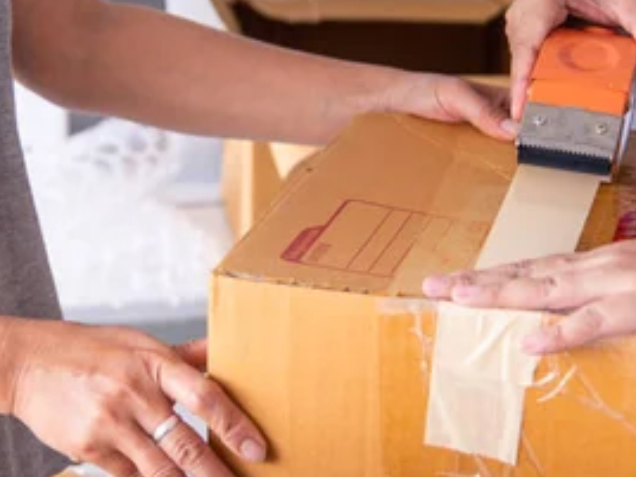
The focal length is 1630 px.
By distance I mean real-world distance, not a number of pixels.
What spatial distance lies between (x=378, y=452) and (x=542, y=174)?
0.76 ft

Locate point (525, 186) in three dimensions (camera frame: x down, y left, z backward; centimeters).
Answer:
(-3, -13, -100)

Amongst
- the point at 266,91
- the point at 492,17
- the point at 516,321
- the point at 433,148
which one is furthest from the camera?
the point at 492,17

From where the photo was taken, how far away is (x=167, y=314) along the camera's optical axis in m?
2.18

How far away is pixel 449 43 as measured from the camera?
7.06 ft

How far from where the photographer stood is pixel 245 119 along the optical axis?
4.39 ft

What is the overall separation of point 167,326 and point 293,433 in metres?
1.49

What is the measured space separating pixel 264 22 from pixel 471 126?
40.0 inches

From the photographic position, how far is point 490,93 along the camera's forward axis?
1187 mm

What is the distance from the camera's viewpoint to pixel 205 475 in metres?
0.89

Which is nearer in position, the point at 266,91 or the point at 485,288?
the point at 485,288

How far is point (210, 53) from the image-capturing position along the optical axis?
1.34 metres

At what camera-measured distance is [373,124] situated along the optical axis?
113 cm

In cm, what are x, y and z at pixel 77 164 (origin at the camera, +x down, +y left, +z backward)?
(-10, 32, -219)

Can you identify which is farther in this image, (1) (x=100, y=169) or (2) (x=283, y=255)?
(1) (x=100, y=169)

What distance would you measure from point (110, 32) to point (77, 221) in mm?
868

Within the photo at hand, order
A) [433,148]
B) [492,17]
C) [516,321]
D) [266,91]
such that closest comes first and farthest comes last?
1. [516,321]
2. [433,148]
3. [266,91]
4. [492,17]

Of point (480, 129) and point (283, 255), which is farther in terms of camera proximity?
point (480, 129)

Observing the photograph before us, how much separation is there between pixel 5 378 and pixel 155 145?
4.32 ft

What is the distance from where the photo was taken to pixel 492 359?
2.76ft

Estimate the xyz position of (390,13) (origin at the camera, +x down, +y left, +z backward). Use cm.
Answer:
(-29, -9, -210)

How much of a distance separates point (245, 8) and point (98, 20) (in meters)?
0.78

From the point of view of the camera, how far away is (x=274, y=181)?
2.01 metres
